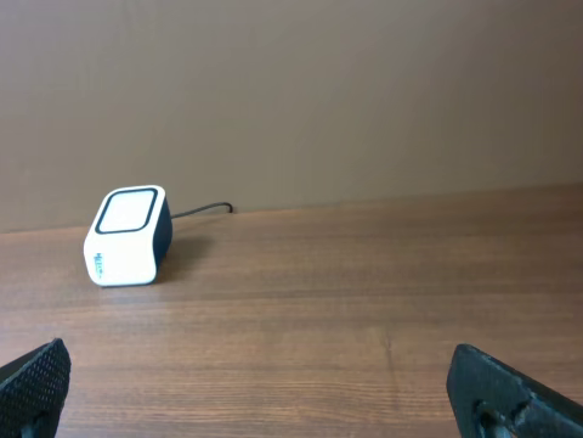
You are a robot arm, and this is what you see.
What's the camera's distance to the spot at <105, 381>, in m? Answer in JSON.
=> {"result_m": 0.339}
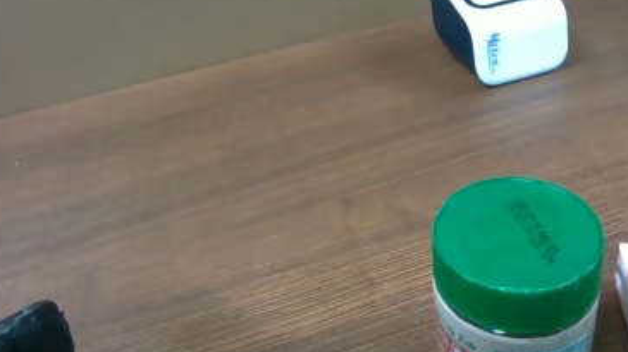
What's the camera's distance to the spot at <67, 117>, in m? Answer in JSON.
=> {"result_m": 0.573}
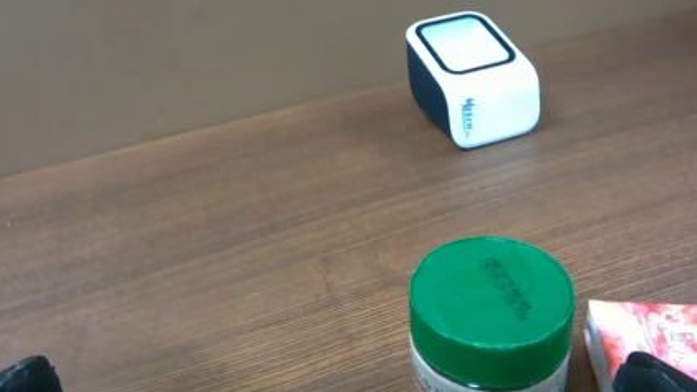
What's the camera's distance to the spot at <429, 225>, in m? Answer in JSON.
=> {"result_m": 0.394}
